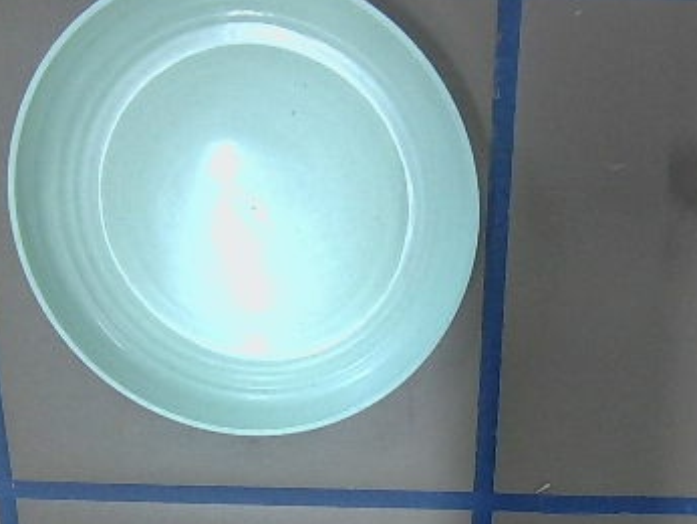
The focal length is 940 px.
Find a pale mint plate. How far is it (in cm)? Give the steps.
Location: (246, 210)
Endpoints: (9, 197), (478, 197)
Apparent size = 478 − 9 = 469 px
Real size ≈ 19.6 cm
Depth = focal length × real size / apparent size = 940 × 19.6 / 469 = 39.3 cm
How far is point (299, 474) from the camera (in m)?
0.466
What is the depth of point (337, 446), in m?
0.460
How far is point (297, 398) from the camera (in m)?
0.432
